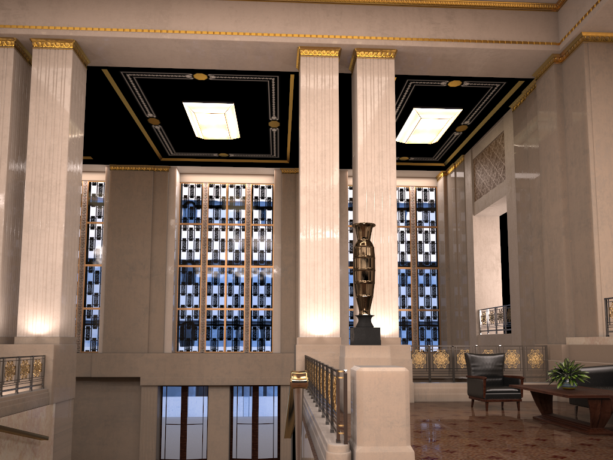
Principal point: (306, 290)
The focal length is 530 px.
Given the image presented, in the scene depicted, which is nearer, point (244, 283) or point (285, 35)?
point (285, 35)

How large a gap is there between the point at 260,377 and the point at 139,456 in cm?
432

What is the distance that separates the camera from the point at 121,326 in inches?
612

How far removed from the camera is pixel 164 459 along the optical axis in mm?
15455

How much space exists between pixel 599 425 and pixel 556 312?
4.31 m

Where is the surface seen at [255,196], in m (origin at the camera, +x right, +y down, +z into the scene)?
(-1.63, -3.01, 16.81)

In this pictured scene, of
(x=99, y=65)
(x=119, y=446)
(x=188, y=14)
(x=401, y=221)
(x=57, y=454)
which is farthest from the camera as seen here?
(x=401, y=221)

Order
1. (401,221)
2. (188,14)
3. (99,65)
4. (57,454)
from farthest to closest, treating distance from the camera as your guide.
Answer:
1. (401,221)
2. (99,65)
3. (188,14)
4. (57,454)

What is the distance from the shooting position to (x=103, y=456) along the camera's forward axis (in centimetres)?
1545

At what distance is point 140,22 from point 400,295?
10.7m

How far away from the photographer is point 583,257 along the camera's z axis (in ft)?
29.9

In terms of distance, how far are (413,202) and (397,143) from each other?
9.37 ft

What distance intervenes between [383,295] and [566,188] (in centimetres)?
392

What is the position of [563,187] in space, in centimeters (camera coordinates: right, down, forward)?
(468, -187, 962)

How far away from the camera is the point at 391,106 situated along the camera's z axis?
960cm

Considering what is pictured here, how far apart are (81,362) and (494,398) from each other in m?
11.8

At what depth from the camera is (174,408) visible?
51.1 ft

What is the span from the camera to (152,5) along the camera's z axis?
9.38m

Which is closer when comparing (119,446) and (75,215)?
(75,215)

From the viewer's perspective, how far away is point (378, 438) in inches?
149

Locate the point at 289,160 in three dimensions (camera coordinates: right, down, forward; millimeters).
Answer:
(-513, -3897, 15848)

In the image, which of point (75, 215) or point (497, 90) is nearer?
point (75, 215)

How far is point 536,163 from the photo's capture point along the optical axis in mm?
10778
